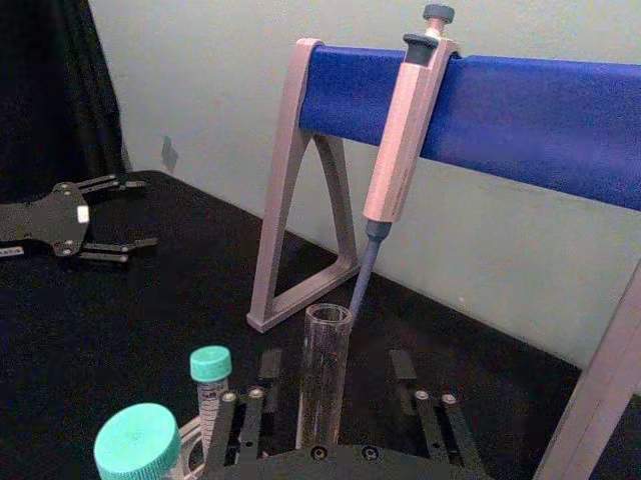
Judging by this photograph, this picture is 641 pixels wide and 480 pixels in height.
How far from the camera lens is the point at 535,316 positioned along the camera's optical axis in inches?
15.44

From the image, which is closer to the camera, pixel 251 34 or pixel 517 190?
pixel 517 190

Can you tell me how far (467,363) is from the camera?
376mm

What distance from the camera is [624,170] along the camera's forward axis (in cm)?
19.8

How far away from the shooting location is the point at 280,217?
370 millimetres

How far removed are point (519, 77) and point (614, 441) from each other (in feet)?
0.946

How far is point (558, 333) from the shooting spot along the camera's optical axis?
1.255 ft

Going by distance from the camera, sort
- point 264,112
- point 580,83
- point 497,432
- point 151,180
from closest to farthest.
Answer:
point 580,83 < point 497,432 < point 264,112 < point 151,180

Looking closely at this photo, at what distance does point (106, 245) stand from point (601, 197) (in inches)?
13.77

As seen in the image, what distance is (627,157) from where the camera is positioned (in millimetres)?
197

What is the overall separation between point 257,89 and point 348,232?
248mm

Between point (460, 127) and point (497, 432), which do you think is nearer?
point (460, 127)

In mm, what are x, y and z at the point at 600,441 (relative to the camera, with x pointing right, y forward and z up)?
(156, 217, -112)

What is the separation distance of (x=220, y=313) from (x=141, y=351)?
0.289 feet

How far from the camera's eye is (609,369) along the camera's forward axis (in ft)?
0.688

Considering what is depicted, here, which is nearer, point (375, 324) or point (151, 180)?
point (375, 324)

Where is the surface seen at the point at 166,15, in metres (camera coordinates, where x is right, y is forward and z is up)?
(-0.244, 0.629, 0.363)

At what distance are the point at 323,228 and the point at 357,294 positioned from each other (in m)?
0.268

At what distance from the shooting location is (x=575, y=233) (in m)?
0.341

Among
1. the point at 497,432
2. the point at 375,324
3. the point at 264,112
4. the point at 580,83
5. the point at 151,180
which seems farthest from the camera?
the point at 151,180

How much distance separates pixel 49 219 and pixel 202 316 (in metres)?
0.177

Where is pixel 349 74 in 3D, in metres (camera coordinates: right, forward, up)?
(0.024, 0.304, 0.128)

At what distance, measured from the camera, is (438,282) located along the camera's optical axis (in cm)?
45.8
